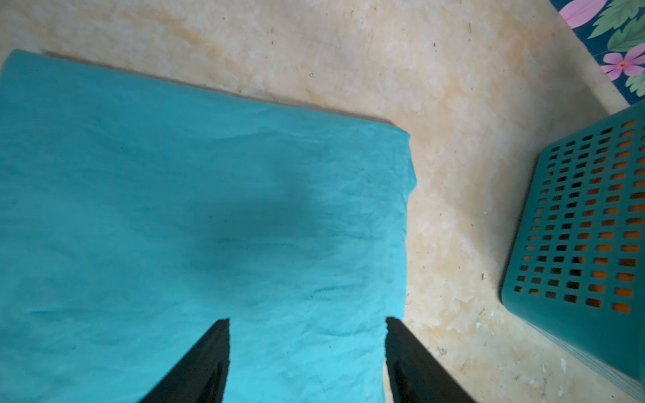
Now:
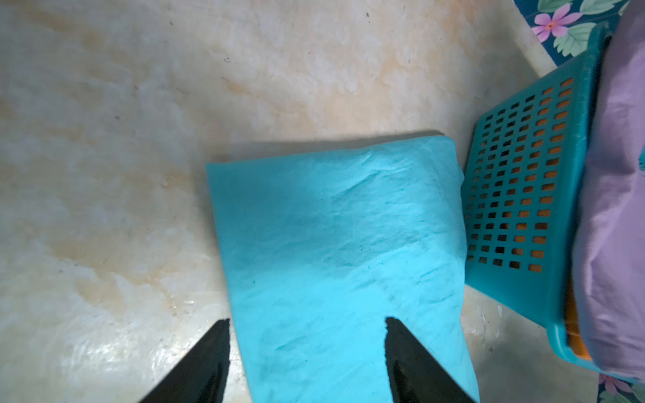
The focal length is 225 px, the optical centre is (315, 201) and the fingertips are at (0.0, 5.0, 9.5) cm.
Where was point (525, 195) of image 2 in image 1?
[605, 229]
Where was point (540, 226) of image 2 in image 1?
[626, 262]
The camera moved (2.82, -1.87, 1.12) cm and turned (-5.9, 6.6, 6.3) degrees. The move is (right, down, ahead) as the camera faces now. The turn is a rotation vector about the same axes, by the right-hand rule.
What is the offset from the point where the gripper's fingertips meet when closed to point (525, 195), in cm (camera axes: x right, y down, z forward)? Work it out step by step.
Same point in image 1: (605, 229)
Lens distortion: small
With the camera's turn undone = (605, 229) rotated by (5.9, -6.6, -6.3) degrees = (545, 177)
Parallax in x = 545 - 525 = 20 px
Pixels from centre = 545 - 315 = 230 px
Depth = (focal length × move right - pixels from centre × move ahead) / parallax = (225 × 2.82 - 230 × 1.12) / 20 = (634.5 - 257.6) / 20 = 376.9 / 20 = 18.8 cm
Right of the camera ≈ 17.7 cm
Down from the camera ≈ -0.5 cm
From the fingertips = (right, down, depth) - fingertips = (17.7, -0.5, 18.8) - (0.0, 5.0, 9.5) = (17.7, -5.5, 9.3) cm
Would the fingertips close on that exact spot? no
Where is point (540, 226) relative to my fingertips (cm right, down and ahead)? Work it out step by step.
Same point in image 1: (626, 262)
Lens distortion: small, but non-square pixels can throw off triangulation
Depth by eye ≈ 17.9 cm
Right of the camera = (x - centre x) × depth / focal length = (540 - 315) × 17.9 / 225 = 17.9 cm
Down from the camera = (y - centre y) × depth / focal length = (226 - 201) × 17.9 / 225 = 2.0 cm
From the fingertips = (right, down, depth) - fingertips = (17.9, 2.0, 17.9) - (0.0, 5.0, 9.5) = (17.9, -3.0, 8.4) cm
Would the fingertips close on that exact spot? no
